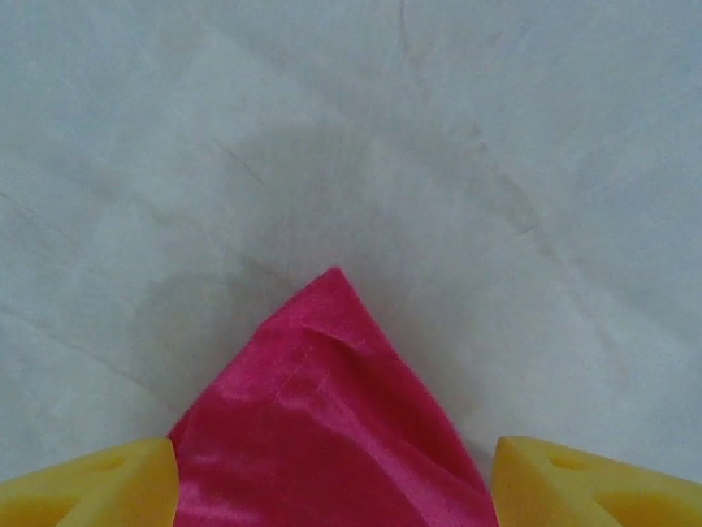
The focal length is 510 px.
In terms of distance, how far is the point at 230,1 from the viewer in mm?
98

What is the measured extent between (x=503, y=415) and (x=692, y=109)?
78mm

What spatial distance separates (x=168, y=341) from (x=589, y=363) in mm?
94

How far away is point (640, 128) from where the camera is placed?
0.110 metres

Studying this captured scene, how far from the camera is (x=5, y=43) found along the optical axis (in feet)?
0.311

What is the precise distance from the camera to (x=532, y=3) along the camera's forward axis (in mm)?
104

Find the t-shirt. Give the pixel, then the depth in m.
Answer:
(311,387), 0.109 m

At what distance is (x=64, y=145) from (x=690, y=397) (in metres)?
0.150

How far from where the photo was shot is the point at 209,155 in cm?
10.2

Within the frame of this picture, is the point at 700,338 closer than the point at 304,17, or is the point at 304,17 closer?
the point at 304,17

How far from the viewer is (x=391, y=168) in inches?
4.18

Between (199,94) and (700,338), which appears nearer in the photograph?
(199,94)

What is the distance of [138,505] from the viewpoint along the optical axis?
7.5cm

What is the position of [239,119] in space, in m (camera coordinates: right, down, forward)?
(-0.022, -0.029, 0.102)

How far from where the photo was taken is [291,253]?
107mm

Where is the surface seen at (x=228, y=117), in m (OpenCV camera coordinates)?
(-0.025, -0.029, 0.101)

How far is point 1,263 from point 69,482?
0.054m
